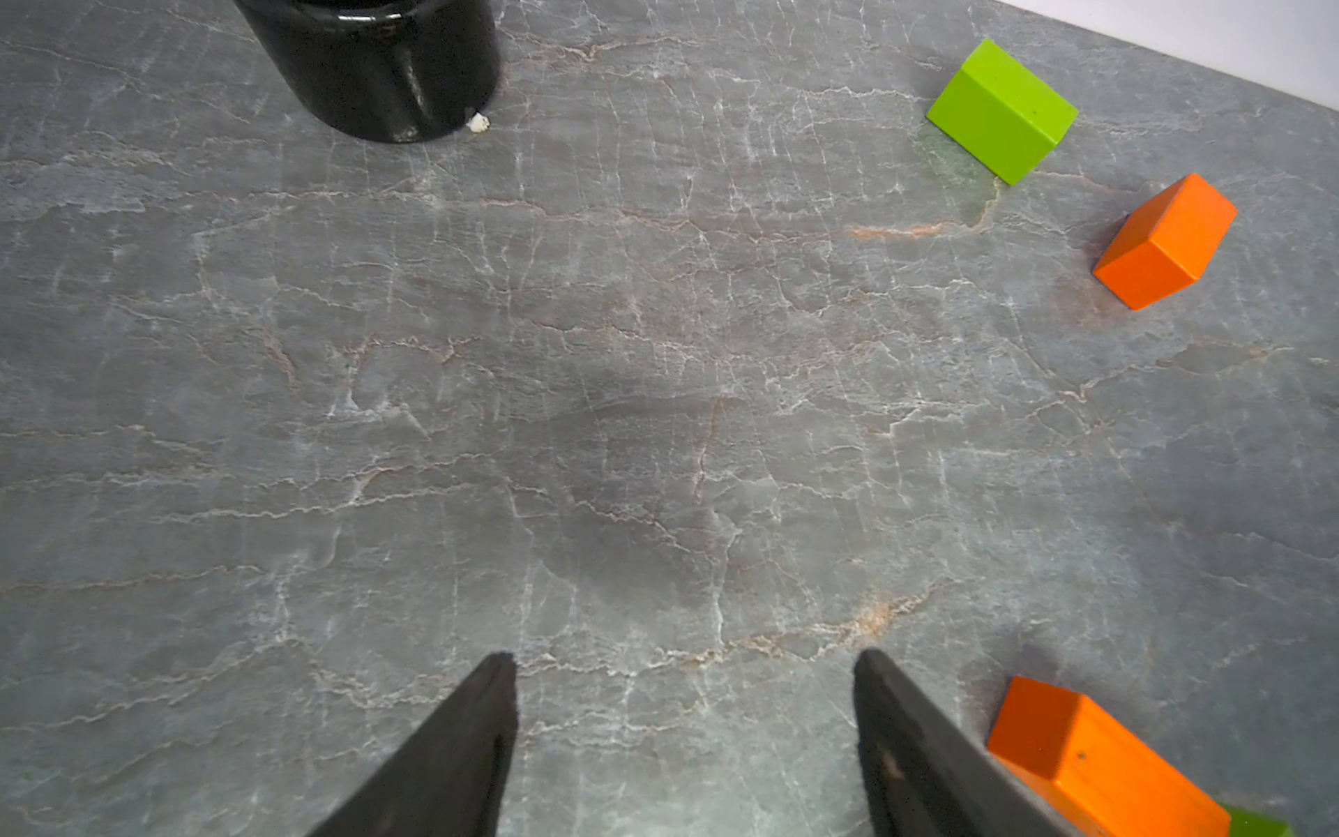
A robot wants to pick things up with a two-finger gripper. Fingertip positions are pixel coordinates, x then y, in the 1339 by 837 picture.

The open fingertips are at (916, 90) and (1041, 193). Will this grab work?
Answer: Yes

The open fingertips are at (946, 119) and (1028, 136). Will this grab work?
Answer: No

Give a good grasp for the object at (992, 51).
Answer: [[926, 89], [1045, 169]]

